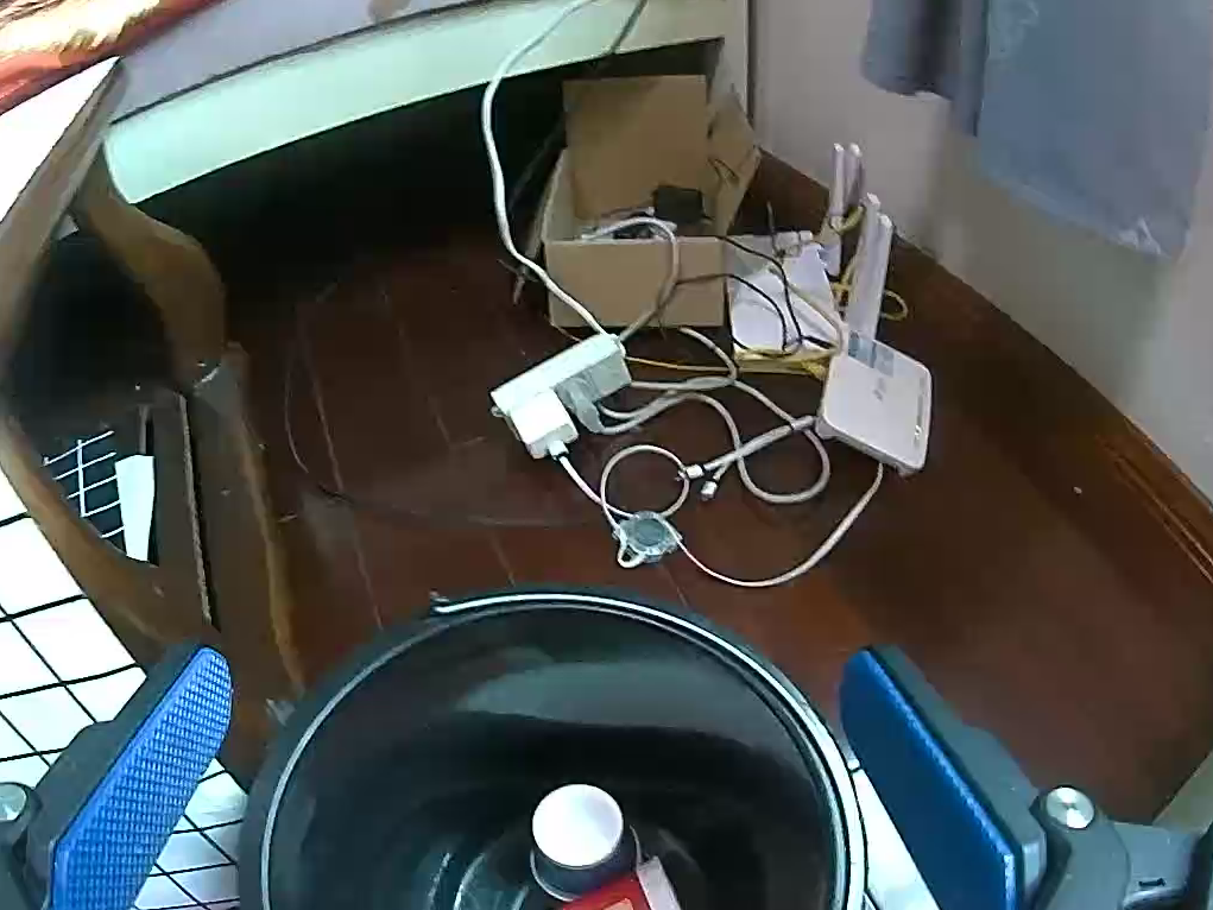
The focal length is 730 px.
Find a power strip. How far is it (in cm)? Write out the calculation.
Location: (560, 391)
Opposite edges: (548, 359), (589, 431)
Apparent span = √((589 - 548)² + (431 - 359)²) = 83 px
Real span ≈ 8.0 cm
Depth = focal length × real span / apparent span = 730 × 8.0 / 83 = 70.4 cm
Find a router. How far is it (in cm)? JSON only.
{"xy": [876, 391], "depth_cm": 64.3}
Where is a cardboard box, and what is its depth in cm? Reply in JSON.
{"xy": [644, 188], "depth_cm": 92.7}
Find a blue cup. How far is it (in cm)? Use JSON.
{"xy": [580, 835], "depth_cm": 37.3}
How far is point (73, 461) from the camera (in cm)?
65.9
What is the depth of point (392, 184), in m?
1.049
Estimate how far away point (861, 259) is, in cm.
66.9
